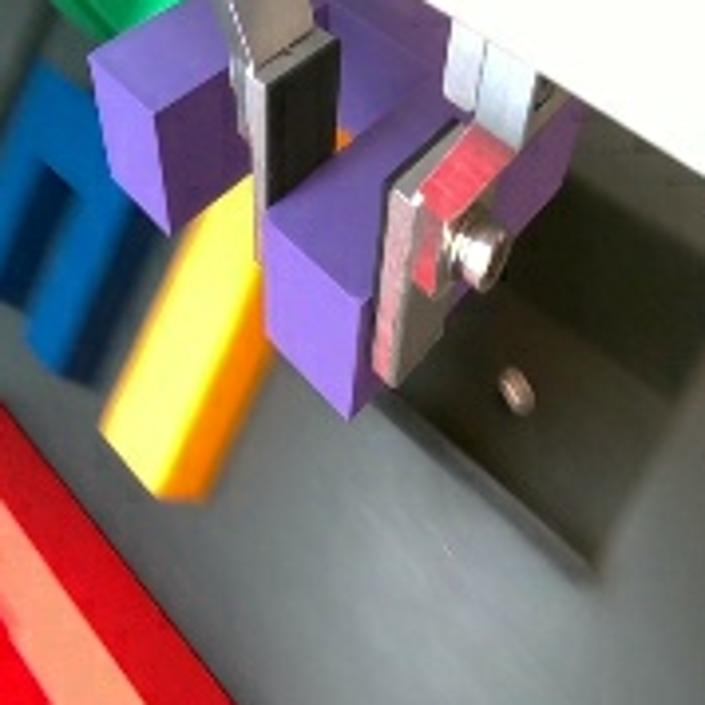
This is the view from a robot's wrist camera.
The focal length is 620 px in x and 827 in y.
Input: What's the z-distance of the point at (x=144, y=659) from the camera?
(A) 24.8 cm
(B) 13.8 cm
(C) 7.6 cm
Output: A
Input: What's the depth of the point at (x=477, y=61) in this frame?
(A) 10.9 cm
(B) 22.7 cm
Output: A
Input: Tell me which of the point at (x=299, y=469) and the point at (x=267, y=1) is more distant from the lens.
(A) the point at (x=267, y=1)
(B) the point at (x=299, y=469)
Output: B
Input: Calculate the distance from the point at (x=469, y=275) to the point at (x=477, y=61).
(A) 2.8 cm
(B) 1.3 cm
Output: A
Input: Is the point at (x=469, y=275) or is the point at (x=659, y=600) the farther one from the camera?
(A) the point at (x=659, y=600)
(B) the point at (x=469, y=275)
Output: A
